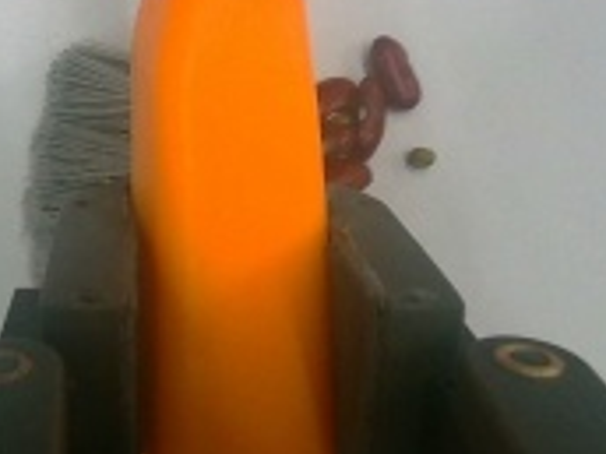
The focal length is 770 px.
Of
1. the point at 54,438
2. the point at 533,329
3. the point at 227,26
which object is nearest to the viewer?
the point at 54,438

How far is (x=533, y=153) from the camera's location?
0.171 m

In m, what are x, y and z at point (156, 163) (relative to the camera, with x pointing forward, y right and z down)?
(0.084, -0.016, -0.007)

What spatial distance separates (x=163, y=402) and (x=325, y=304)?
0.022 metres

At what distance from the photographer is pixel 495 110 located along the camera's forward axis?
17.1 centimetres

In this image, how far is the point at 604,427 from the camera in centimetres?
6.8

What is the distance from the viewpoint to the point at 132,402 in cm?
7.4

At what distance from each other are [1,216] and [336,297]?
0.084 meters

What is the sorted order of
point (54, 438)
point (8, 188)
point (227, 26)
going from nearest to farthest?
1. point (54, 438)
2. point (227, 26)
3. point (8, 188)

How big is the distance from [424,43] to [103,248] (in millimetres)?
106

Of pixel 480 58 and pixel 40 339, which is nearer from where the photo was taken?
pixel 40 339

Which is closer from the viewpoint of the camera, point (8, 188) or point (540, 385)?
point (540, 385)

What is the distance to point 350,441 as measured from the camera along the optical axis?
0.083 metres

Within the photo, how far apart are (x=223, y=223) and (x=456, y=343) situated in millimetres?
27

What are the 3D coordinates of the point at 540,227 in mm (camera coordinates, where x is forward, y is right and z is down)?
(169, 48, 0)

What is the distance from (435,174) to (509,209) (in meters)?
0.017

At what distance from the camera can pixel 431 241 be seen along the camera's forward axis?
0.163 metres

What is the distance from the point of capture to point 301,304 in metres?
0.088

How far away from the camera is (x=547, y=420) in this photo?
68mm

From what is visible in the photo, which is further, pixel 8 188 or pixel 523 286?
pixel 523 286

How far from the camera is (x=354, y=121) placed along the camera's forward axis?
156 mm

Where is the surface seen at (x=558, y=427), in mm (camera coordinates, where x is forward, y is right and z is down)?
(67, 21, 17)

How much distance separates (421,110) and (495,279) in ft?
0.124
